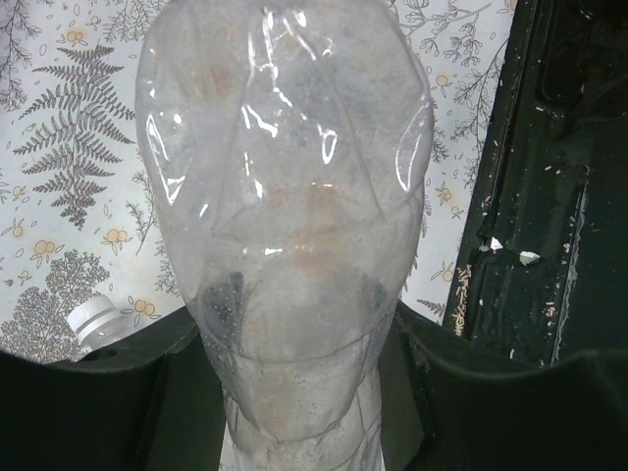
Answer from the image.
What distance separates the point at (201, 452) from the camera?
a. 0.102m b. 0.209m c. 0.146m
a. 0.102m
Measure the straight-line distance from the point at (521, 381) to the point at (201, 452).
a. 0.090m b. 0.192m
a. 0.090m
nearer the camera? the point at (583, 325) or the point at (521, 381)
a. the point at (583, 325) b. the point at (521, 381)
b. the point at (521, 381)
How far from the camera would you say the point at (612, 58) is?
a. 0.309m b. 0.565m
a. 0.309m
